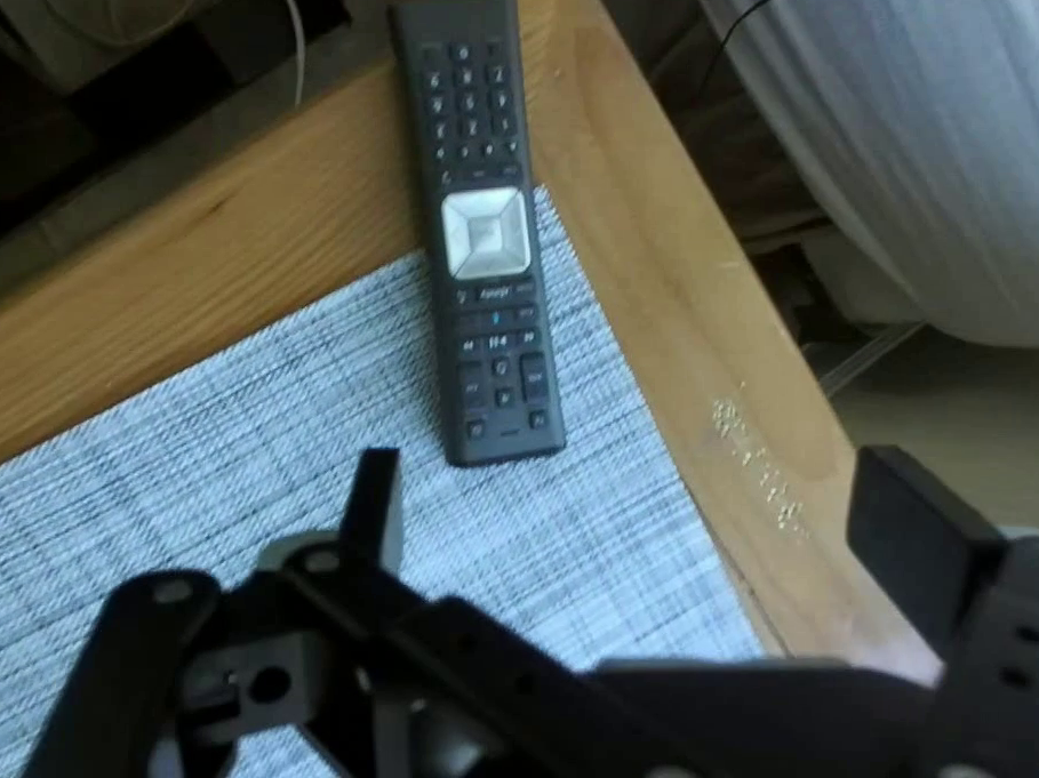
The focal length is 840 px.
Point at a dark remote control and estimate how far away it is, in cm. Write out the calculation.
Location: (454, 31)
Edge pixels: (426, 234), (534, 221)
Size in the image = sqrt((534 - 426)**2 + (234 - 221)**2) = 109 px
Physical size ~ 4.4 cm
Depth = focal length * physical size / size in the image = 840 * 4.4 / 109 = 33.9 cm
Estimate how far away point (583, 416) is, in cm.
38.4
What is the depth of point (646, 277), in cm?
38.3
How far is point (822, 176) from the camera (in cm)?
70.2
